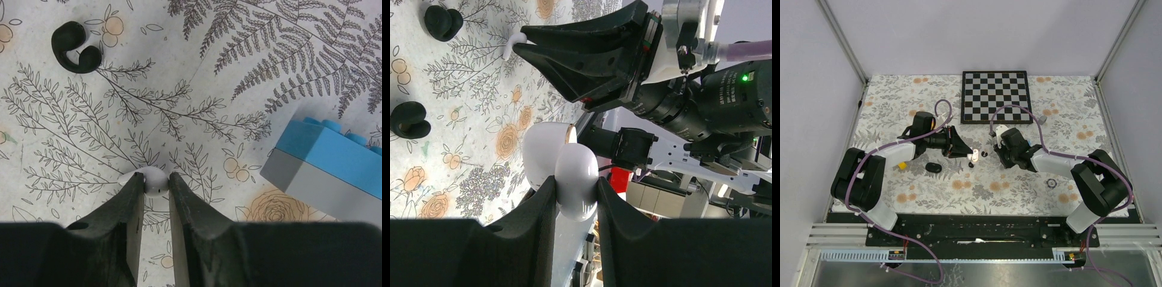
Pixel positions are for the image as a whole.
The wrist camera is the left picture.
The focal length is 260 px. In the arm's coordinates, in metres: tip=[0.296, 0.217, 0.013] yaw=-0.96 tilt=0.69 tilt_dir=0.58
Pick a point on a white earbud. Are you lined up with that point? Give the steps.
White earbud: pixel (153, 174)
Spot straight below the gripper: (156, 178)
Offset right in the picture ≈ -0.002 m
Offset up in the picture ≈ 0.003 m
Picture right, in the arm's axes = (cos(yaw), sin(yaw)) = (cos(-0.96), sin(-0.96)) = (0.574, -0.819)
Picture up, in the arm's axes = (-sin(yaw), cos(yaw)) = (0.819, 0.574)
Move = offset right × picture right + offset up × picture up = -0.002 × (0.574, -0.819) + 0.003 × (0.819, 0.574) = (0.001, 0.003) m
Goal = tip + move = (0.296, 0.217) + (0.001, 0.003) = (0.297, 0.220) m
Distance to move = √(0.001² + 0.003²) = 0.003 m
Lined up (within 0.02 m)? 0.003 < 0.02, so yes
